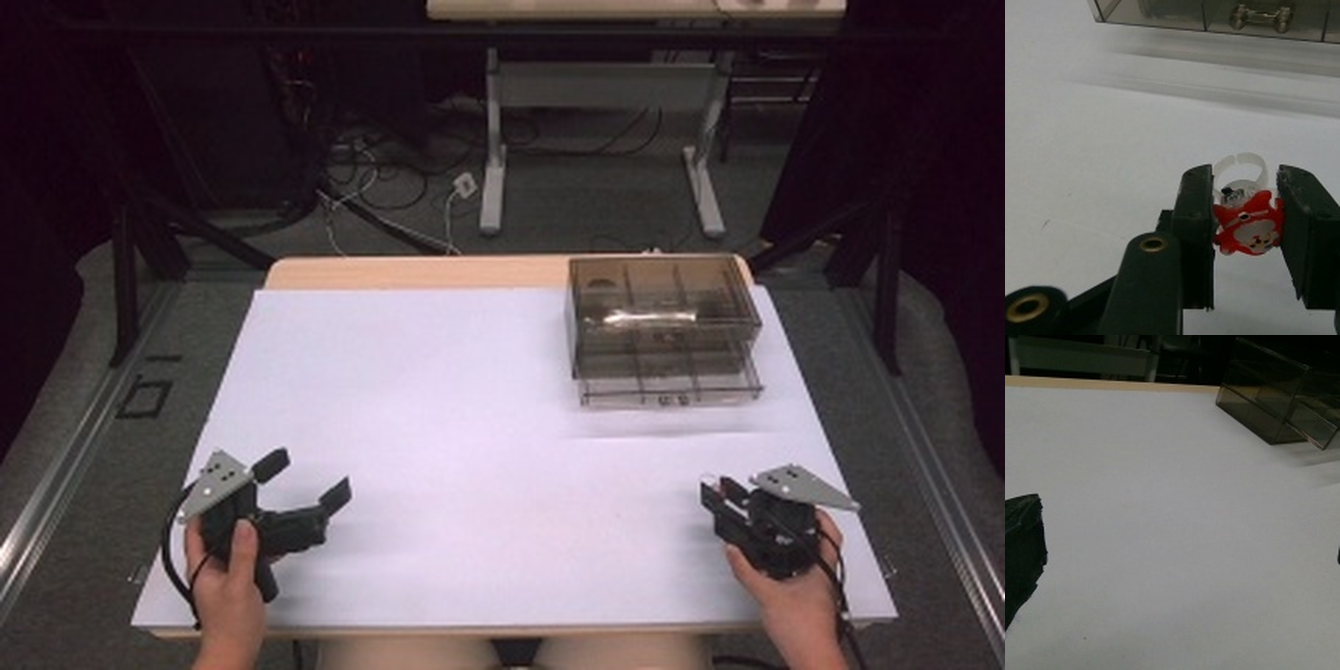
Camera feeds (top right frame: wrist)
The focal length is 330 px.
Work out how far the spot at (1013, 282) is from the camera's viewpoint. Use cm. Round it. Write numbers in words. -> Sixteen centimetres.
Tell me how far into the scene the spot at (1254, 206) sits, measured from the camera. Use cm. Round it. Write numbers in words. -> Nine centimetres.
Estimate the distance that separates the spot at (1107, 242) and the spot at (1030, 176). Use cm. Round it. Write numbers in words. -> Seven centimetres.
